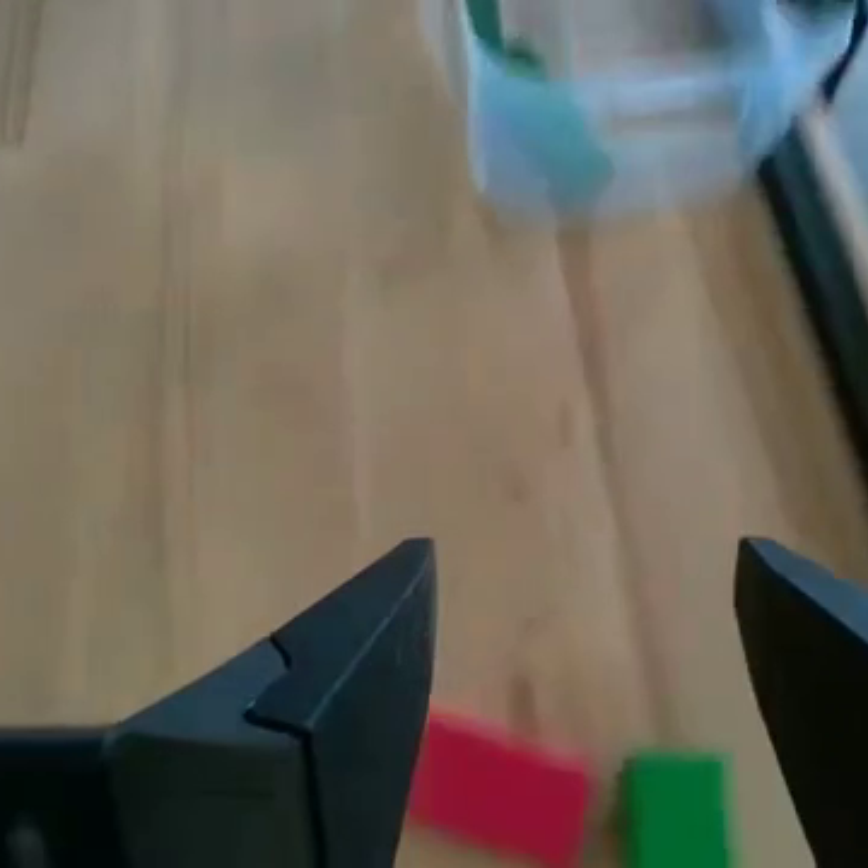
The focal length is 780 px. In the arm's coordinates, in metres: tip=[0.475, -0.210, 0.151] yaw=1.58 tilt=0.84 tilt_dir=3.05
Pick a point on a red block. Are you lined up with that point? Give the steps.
Red block: pixel (495, 779)
Going straight down, the gripper lands at: (497, 718)
Gap right in the picture ≈ -0.001 m
Gap up in the picture ≈ -0.019 m
Picture right, in the arm's axes = (cos(yaw), sin(yaw)) = (cos(1.58), sin(1.58)) = (-0.009, 1.000)
Picture up, in the arm's axes = (-sin(yaw), cos(yaw)) = (-1.000, -0.009)
Move = gap right * picture right + gap up * picture up = -0.001 * (-0.009, 1.000) + (-0.019) * (-1.000, -0.009) = (0.019, -0.001) m
New position = tip + move = (0.475, -0.210) + (0.019, -0.001) = (0.494, -0.211) m
Distance to move = sqrt(0.019^2 + (-0.001)^2) = 0.019 m
Lined up (within 0.02 m)? 0.019 < 0.02, so yes
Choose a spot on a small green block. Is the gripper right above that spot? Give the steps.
Small green block: pixel (673, 799)
Going straight down, the gripper lands at: (497, 718)
Gap right in the picture ≈ 0.049 m
Gap up in the picture ≈ -0.023 m
Picture right, in the arm's axes = (cos(yaw), sin(yaw)) = (cos(1.58), sin(1.58)) = (-0.009, 1.000)
Picture up, in the arm's axes = (-sin(yaw), cos(yaw)) = (-1.000, -0.009)
Move = gap right * picture right + gap up * picture up = 0.049 * (-0.009, 1.000) + (-0.023) * (-1.000, -0.009) = (0.023, 0.049) m
New position = tip + move = (0.475, -0.210) + (0.023, 0.049) = (0.498, -0.161) m
Distance to move = sqrt(0.023^2 + 0.049^2) = 0.054 m
Lined up (within 0.02 m)? 0.054 >= 0.02, so no
